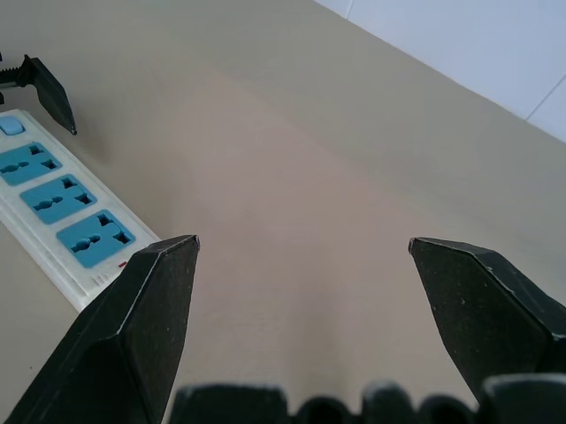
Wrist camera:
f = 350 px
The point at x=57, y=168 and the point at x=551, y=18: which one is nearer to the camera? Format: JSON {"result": "point at x=57, y=168"}
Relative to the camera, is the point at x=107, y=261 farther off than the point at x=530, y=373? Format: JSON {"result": true}
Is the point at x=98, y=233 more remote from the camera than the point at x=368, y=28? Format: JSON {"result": false}
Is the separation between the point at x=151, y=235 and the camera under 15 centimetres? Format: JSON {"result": false}
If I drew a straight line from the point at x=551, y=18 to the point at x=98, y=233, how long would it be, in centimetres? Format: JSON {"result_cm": 61.6}
